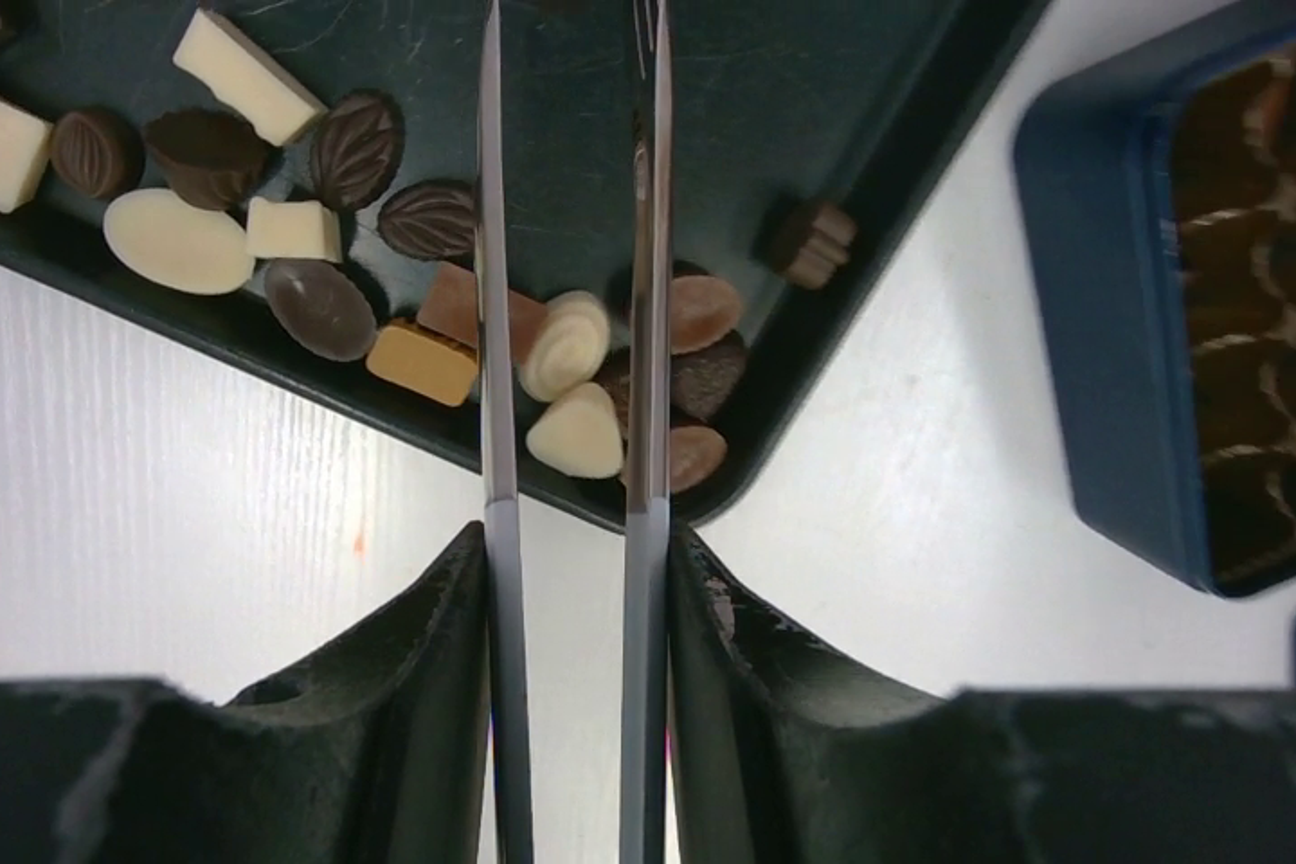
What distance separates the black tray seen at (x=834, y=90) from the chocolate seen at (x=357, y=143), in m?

I get 0.15 m.

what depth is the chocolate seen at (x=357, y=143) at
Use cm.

That's 22 cm.

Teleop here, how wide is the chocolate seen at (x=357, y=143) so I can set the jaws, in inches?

Just about 1 in.

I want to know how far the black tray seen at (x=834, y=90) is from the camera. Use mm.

Around 246 mm.

